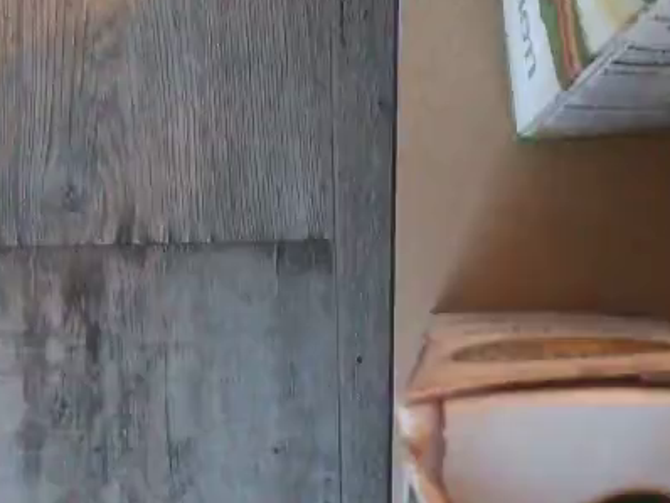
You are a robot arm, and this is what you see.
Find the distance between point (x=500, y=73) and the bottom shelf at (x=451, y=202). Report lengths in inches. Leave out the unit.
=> 1.7
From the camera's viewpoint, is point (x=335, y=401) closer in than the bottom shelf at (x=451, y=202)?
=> No
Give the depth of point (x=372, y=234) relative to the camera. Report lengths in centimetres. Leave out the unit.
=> 39.2
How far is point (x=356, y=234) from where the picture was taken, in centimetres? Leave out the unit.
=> 39.2
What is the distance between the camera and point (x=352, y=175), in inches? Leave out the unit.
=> 15.5
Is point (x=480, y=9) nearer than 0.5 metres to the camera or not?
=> Yes
